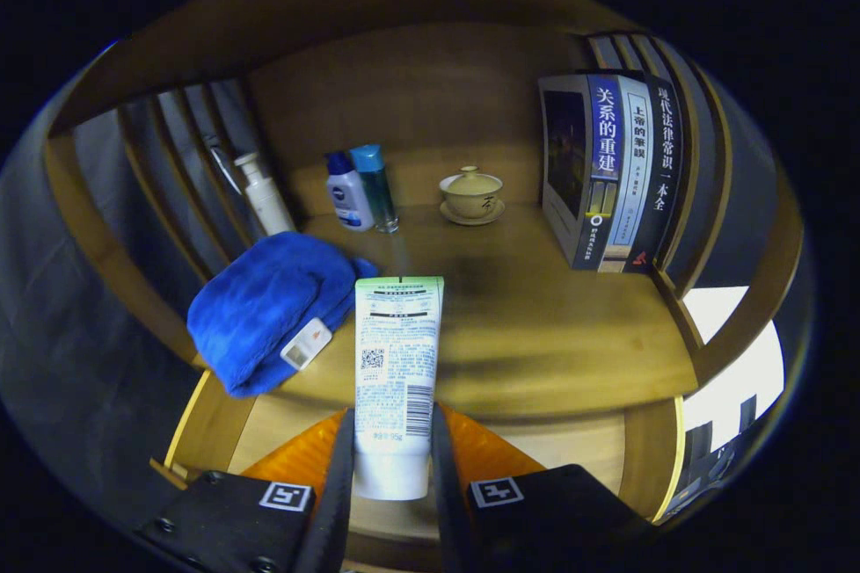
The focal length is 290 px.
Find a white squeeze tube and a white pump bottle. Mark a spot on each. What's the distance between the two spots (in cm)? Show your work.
White squeeze tube: at (396, 358), depth ≈ 12.1 cm
White pump bottle: at (264, 197), depth ≈ 36.1 cm
Difference across the image ≈ 27.0 cm
Depth difference = 36.1 - 12.1 = 24.0 cm
Total distance = √(difference across the image² + depth difference²) = √(27.0² + 24.0²) = 36.1 cm
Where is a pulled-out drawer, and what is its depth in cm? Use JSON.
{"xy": [571, 449], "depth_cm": 24.0}
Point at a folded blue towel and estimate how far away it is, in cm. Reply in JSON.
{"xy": [266, 308], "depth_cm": 22.8}
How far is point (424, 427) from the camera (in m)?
0.115
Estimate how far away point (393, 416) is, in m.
0.116
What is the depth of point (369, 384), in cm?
12.0
